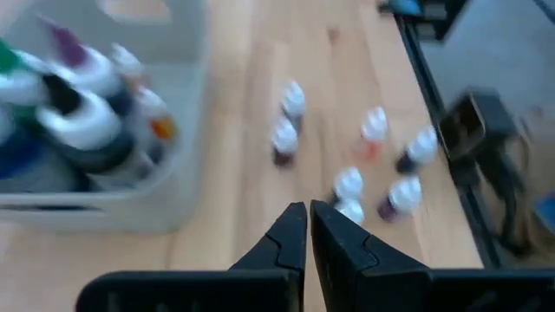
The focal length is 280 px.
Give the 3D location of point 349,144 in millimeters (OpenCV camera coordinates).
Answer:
(63, -13, 255)

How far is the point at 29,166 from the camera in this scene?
164mm

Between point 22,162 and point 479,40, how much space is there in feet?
7.022

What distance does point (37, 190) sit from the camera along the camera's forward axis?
0.173m

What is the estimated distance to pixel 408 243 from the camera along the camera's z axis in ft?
0.689

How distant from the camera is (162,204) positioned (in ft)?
0.579

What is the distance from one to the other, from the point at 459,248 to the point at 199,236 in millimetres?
194

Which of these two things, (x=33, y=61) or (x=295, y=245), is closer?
(x=295, y=245)

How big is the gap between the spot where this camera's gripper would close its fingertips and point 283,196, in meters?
0.117

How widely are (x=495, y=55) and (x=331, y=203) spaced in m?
1.925

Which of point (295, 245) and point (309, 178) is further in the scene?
point (309, 178)

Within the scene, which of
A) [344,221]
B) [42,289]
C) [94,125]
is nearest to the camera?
[344,221]

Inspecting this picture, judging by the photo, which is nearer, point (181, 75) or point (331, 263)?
point (331, 263)

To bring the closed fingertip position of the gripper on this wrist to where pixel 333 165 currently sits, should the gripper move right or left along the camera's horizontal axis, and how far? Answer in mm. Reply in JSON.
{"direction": "right", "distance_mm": 36}

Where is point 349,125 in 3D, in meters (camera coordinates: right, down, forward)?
(0.066, -0.032, 0.267)

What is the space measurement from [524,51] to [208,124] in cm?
212.2

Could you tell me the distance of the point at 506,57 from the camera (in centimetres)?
158.9

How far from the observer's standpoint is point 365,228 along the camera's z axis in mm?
215

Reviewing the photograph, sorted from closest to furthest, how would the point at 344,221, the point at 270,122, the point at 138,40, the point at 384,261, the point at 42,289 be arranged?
the point at 384,261
the point at 344,221
the point at 42,289
the point at 270,122
the point at 138,40

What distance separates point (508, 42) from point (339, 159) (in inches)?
81.66

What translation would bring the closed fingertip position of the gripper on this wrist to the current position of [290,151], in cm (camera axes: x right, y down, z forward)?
(-0.2, -2.5, 10.9)

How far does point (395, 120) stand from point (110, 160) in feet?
0.792

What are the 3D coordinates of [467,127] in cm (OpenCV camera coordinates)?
(15.0, -2.5, 22.2)

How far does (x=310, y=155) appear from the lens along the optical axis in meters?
0.247

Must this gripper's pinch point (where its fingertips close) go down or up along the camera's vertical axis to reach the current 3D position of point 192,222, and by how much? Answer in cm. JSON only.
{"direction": "down", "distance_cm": 2.9}

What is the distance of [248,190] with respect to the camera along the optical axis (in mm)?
227

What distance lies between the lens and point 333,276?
3.07 inches
